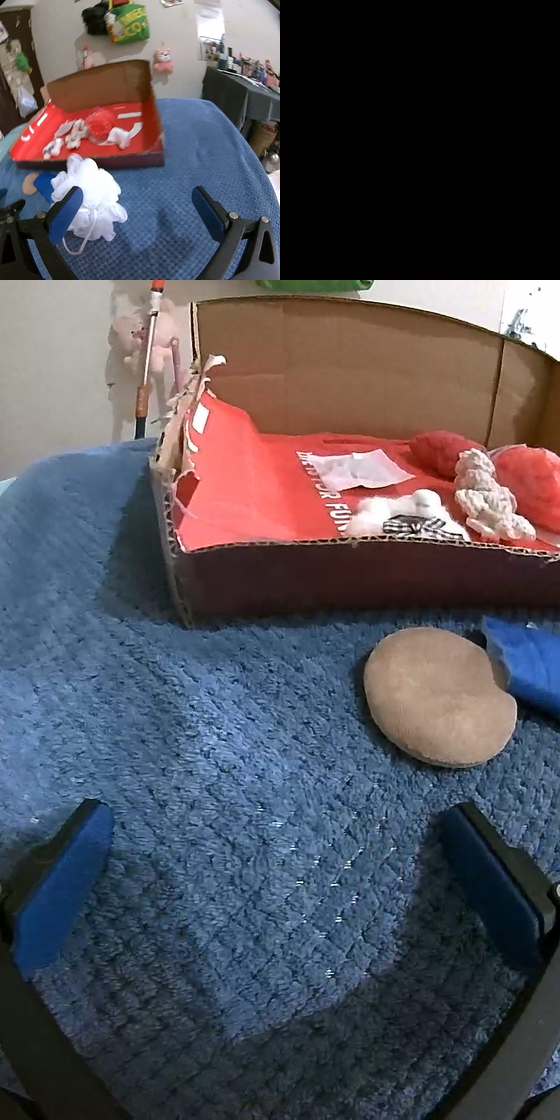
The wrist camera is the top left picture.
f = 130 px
the surface at (56, 197) distance from the surface at (192, 156): 22 centimeters
range the surface at (90, 198) to the surface at (132, 209): 7 centimeters
depth at the surface at (132, 209): 16 centimeters
distance from the surface at (159, 60) to the surface at (53, 63): 115 centimeters
measured depth of the surface at (192, 156): 22 centimeters
the surface at (159, 60) distance from viewpoint: 100 centimeters
